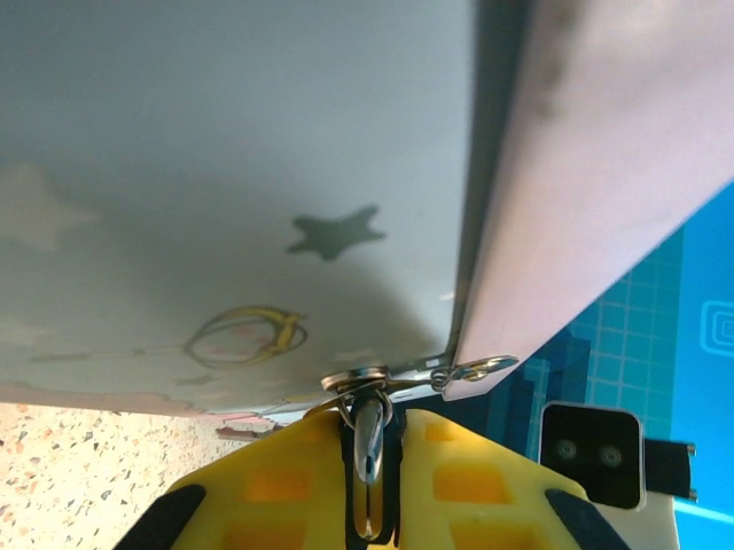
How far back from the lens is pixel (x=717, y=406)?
~0.596 meters

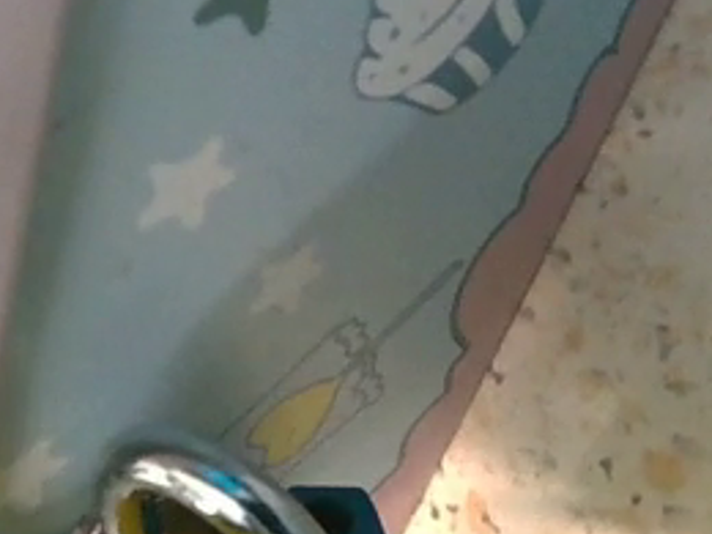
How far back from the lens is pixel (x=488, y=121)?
~0.081 meters

